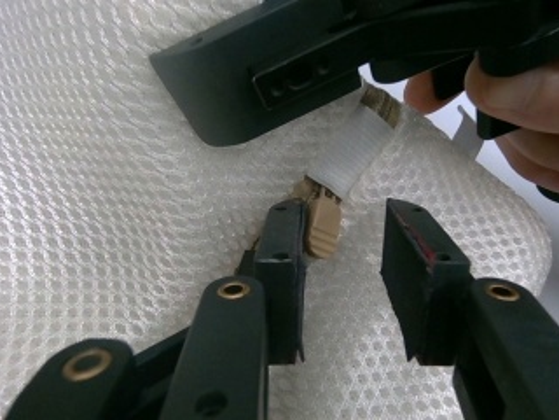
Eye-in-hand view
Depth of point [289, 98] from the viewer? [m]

about 0.104m

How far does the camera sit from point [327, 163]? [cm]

about 13.8cm

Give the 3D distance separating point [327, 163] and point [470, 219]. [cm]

about 5.7cm

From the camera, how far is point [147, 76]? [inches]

about 4.9in

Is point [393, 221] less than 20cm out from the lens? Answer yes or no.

yes

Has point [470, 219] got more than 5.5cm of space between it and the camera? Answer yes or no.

yes

